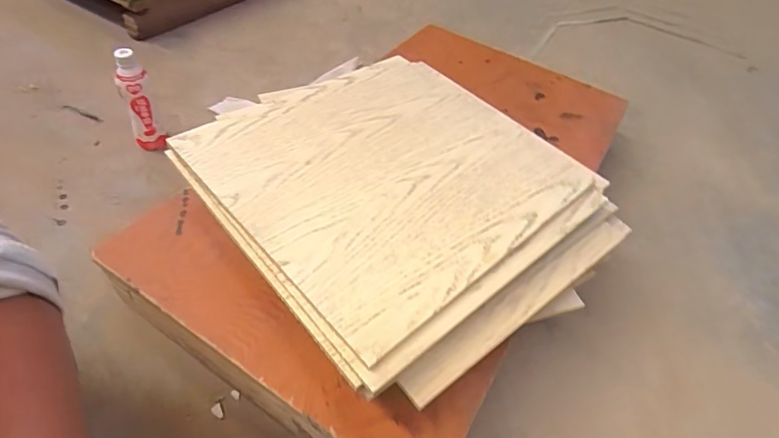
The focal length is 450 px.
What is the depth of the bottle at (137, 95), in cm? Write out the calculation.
Opposite edges: (120, 47), (154, 150)
Actual size: about 21.2 cm
Apparent size = sqrt((154 - 120)^2 + (150 - 47)^2) = 108 px
Distance from the camera = focal length * actual size / apparent size = 450 * 21.2 / 108 = 88.3 cm
